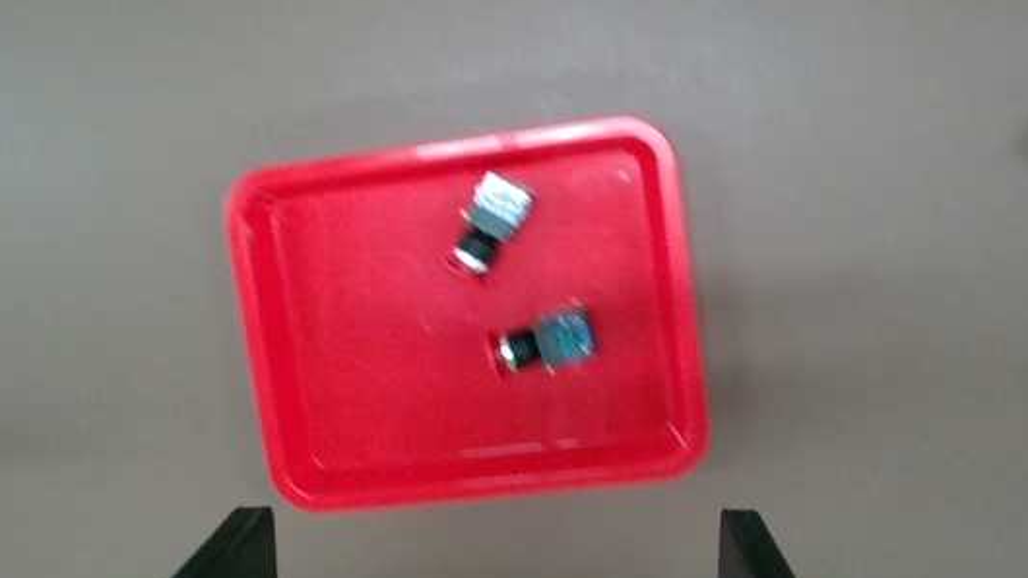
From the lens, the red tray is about 22.9 inches away.
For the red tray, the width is 12.9 inches.
